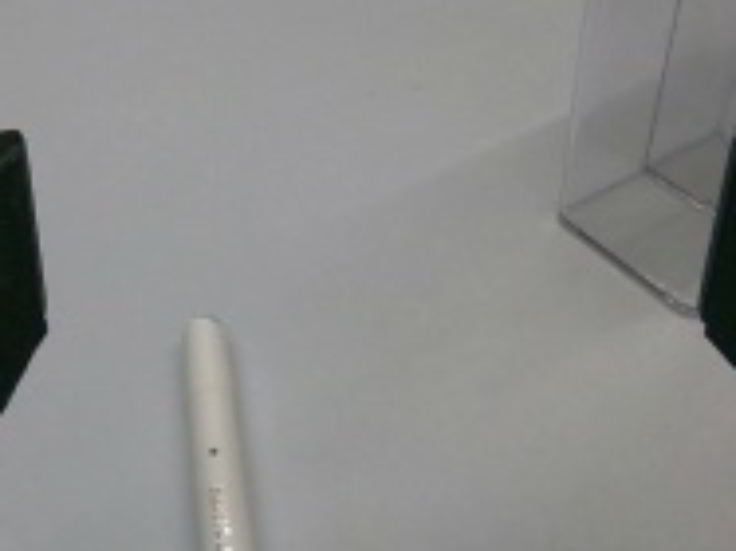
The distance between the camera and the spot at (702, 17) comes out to 20.0 cm.
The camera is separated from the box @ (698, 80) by 21.0 cm.
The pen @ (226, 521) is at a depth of 19.9 cm.
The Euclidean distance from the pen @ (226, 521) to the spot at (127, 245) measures 12.0 cm.
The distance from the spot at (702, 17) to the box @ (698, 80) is 1.6 cm.
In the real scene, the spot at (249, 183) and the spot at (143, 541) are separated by 14.1 cm, point to point.
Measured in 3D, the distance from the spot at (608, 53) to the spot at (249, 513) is 15.2 cm.
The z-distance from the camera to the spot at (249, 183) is 30.8 cm.
